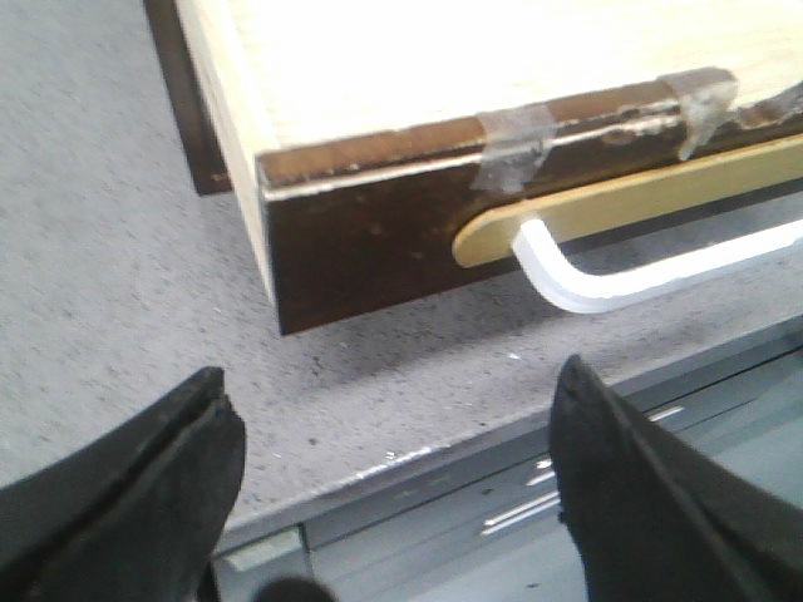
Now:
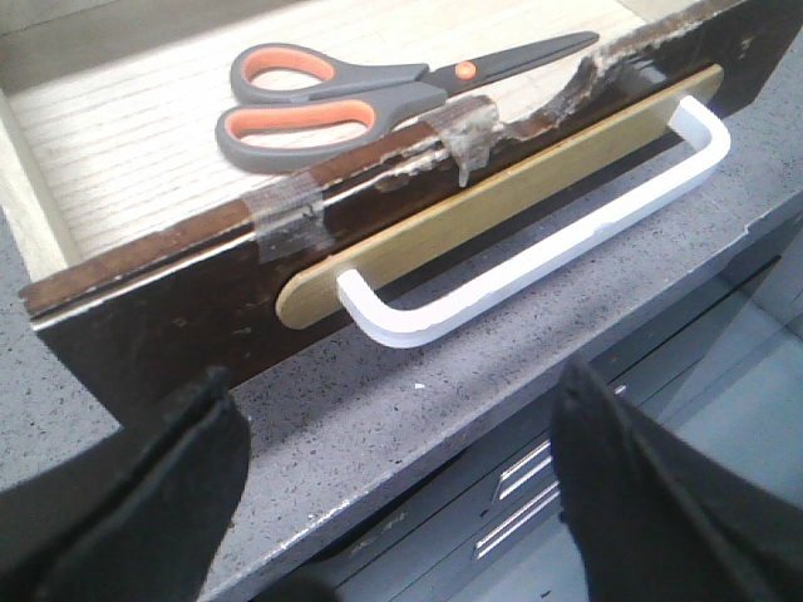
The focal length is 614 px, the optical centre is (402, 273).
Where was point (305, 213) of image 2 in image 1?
[533, 148]
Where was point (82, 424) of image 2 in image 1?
[181, 310]
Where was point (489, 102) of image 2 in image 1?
[733, 78]
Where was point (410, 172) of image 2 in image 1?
[638, 132]
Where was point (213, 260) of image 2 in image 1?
[437, 173]
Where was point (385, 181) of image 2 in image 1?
[612, 134]
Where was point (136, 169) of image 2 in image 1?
[309, 73]
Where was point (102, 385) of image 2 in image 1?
[287, 272]
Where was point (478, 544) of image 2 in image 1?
[487, 523]
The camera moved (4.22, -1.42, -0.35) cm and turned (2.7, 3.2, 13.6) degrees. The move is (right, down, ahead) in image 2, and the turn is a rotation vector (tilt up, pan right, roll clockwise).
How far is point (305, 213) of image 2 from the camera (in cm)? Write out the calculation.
Same point in image 1: (533, 148)
Lens distortion: small
With the camera's turn undone = (533, 148) rotated by (-2.7, -3.2, -13.6) degrees = (468, 156)
Parallax in x = 468 - 305 = 163 px
Pixels from centre = 468 - 402 = 66 px
Depth = (focal length * move right - pixels from centre * move ahead) / parallax = (614 * 4.22 - 66 * (-0.35)) / 163 = (2591.08 - (-23.1)) / 163 = 2614.18 / 163 = 16.0 cm
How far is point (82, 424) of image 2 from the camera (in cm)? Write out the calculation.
Same point in image 1: (181, 310)
Lens distortion: small
With the camera's turn undone = (181, 310) rotated by (-2.7, -3.2, -13.6) degrees = (159, 397)
Parallax in x = 159 - 82 = 77 px
Pixels from centre = 159 - 402 = -243 px
Depth = (focal length * move right - pixels from centre * move ahead) / parallax = (614 * 4.22 - (-243) * (-0.35)) / 77 = (2591.08 - 85.05) / 77 = 2506.03 / 77 = 32.5 cm
